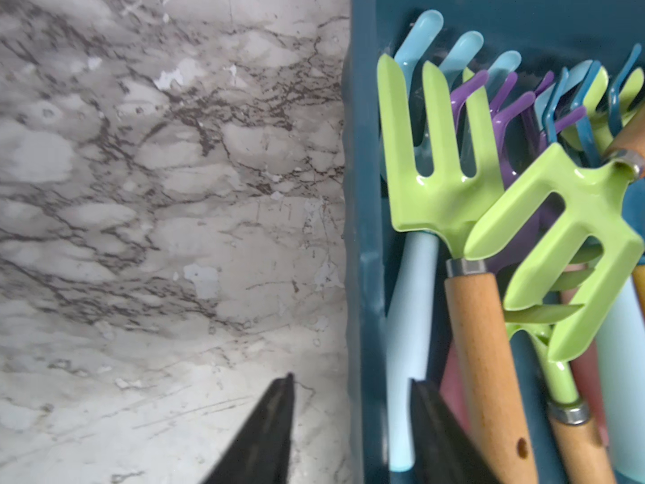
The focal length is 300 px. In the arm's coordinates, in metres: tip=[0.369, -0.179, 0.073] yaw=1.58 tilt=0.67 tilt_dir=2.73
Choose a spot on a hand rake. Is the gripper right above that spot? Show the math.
Hand rake: at (602, 216)
Going straight down, the gripper lands at: (349, 391)
Error right in the image ≈ 0.121 m
Error up in the image ≈ 0.058 m
Image right, in the arm's axes = (cos(yaw), sin(yaw)) = (cos(1.58), sin(1.58)) = (-0.009, 1.000)
Image up, in the arm's axes = (-sin(yaw), cos(yaw)) = (-1.000, -0.009)
Move = error right × image right + error up × image up = 0.121 × (-0.009, 1.000) + 0.058 × (-1.000, -0.009) = (-0.059, 0.120) m
Goal = tip + move = (0.369, -0.179) + (-0.059, 0.120) = (0.310, -0.059) m
Length of the move = √((-0.059)² + 0.120²) = 0.134 m
Lined up (within 0.02 m)? 0.134 ≥ 0.02, so no
